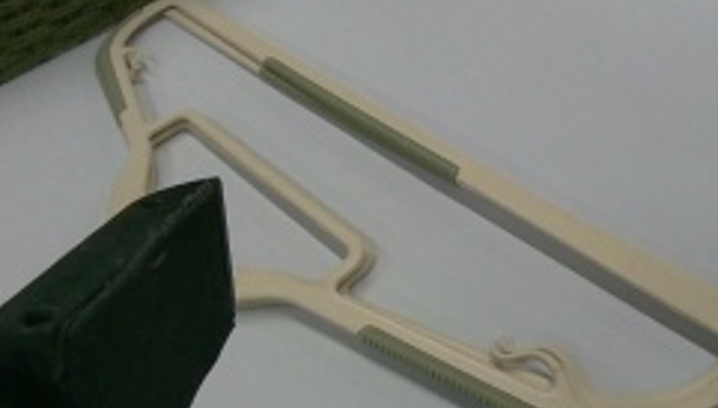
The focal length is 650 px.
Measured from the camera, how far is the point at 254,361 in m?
0.240

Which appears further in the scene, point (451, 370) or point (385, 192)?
point (385, 192)

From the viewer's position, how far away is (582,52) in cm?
32.0

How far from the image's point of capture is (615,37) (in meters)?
0.321

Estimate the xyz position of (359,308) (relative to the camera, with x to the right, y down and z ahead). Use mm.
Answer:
(1, 38, 241)

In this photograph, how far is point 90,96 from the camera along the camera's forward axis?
395 millimetres

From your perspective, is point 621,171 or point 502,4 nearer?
point 621,171

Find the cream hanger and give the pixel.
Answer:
[454, 266]

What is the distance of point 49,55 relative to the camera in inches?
16.98

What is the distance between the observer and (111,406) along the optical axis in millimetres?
72

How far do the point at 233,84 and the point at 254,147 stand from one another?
59 millimetres

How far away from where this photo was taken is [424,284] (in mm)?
244

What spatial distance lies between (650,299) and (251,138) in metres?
0.203

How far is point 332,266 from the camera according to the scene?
0.262 metres

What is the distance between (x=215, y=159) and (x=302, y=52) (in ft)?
0.302

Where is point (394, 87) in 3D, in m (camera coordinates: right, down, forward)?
(0.019, -0.060, 0.335)

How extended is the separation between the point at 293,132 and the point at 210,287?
24.2 centimetres

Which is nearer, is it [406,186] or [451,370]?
[451,370]
